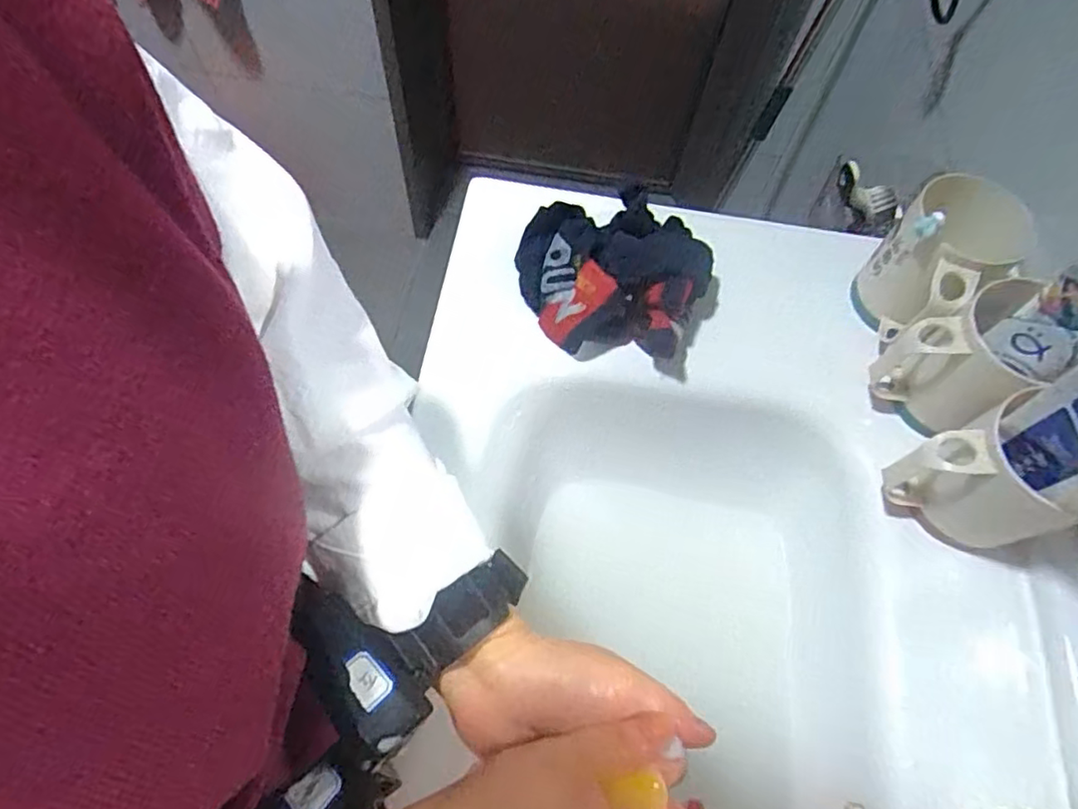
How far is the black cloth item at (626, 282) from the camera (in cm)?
47.9
